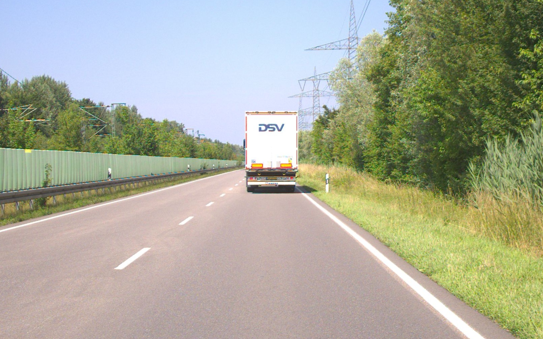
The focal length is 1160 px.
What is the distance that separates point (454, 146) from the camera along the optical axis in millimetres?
43720

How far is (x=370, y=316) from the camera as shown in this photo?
11307mm

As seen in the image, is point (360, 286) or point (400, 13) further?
point (400, 13)

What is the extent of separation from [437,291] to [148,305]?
11.0 feet

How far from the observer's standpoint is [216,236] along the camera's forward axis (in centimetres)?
2274

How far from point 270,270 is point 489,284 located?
3855mm

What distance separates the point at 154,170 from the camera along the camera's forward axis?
69.2 m

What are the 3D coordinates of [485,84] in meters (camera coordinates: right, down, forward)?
(6.60, -2.61, 35.70)

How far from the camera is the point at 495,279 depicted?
43.2 feet

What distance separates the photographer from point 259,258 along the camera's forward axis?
17720 mm

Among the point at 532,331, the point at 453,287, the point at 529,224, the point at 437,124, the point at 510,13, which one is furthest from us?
the point at 437,124

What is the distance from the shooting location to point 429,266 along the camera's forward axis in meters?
16.0

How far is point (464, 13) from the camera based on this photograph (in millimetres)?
38243

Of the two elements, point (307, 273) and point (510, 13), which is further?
point (510, 13)

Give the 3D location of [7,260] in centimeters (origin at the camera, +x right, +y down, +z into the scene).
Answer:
(-405, 139, 1783)

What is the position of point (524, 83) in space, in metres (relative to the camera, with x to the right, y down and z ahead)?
(6.99, -2.38, 32.05)

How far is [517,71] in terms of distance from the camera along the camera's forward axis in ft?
106

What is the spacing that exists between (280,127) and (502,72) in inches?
838

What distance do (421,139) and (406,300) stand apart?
127 ft

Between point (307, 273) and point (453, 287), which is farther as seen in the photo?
point (307, 273)

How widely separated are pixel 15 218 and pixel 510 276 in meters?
18.1

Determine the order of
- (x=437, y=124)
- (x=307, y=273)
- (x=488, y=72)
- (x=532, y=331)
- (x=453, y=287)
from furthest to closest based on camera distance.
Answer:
(x=437, y=124)
(x=488, y=72)
(x=307, y=273)
(x=453, y=287)
(x=532, y=331)

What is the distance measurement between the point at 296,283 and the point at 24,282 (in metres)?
3.41
